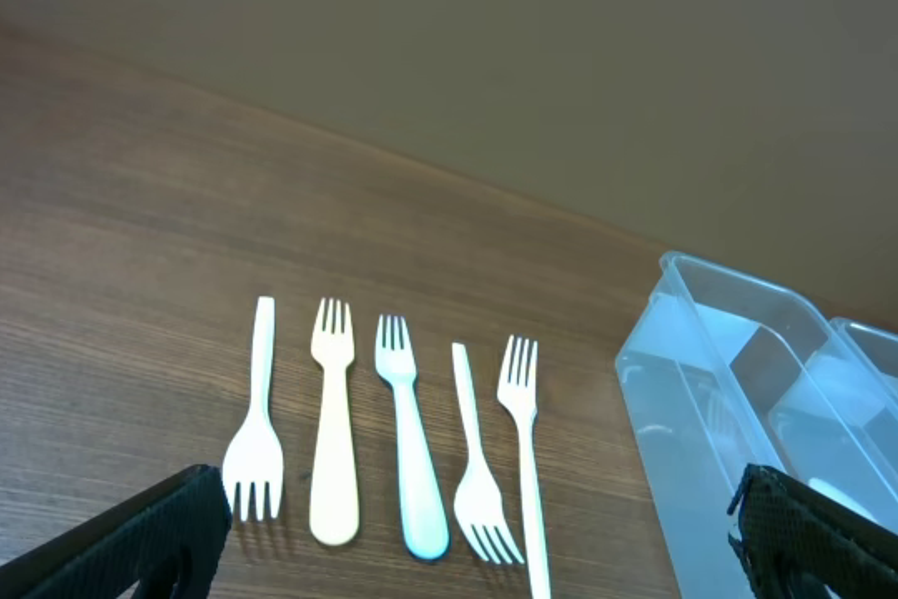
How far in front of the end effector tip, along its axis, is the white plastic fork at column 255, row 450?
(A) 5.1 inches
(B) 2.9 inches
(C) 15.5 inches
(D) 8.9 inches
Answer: (A) 5.1 inches
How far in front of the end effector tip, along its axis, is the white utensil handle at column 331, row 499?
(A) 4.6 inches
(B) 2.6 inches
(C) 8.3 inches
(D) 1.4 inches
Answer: (A) 4.6 inches
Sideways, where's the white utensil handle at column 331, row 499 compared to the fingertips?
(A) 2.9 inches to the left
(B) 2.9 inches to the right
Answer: (A) 2.9 inches to the left
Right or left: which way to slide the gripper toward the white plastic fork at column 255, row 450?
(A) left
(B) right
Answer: (A) left
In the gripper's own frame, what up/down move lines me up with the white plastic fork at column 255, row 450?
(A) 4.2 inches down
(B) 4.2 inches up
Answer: (A) 4.2 inches down
